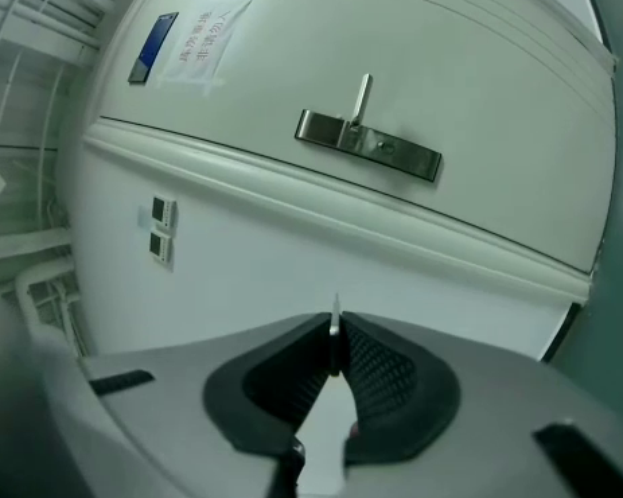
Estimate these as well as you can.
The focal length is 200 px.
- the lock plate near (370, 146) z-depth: 15.0 inches
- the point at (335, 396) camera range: 23.3 inches
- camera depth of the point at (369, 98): 14.1 inches
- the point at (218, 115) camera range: 16.9 inches
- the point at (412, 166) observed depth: 14.9 inches
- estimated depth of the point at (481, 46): 9.8 inches
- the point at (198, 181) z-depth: 18.1 inches
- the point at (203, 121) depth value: 17.4 inches
